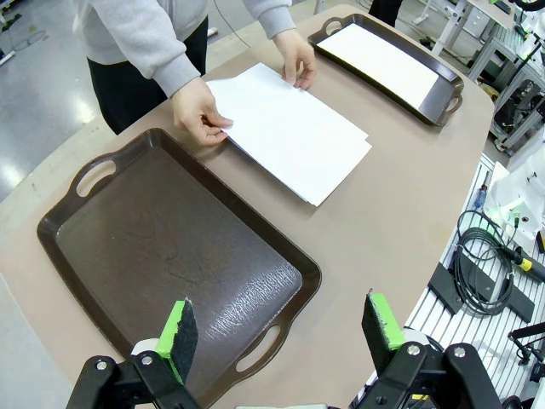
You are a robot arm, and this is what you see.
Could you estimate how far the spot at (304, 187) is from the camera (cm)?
52.2 cm from the camera.

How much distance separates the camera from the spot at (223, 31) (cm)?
Maybe 202.0 cm.

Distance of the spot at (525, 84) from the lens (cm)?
Approximately 173.6 cm.

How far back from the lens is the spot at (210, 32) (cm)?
Looks like 194.8 cm.

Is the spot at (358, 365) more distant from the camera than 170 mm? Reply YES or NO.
YES

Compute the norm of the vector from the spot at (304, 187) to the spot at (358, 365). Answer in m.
The distance is about 0.303 m.

